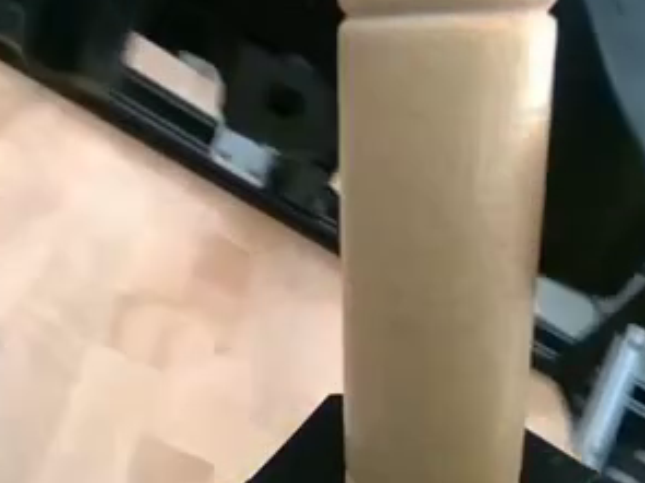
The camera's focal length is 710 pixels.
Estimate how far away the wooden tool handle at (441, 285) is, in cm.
6.4
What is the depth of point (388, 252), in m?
0.062
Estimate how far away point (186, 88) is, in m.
0.683
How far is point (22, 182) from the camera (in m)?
0.490
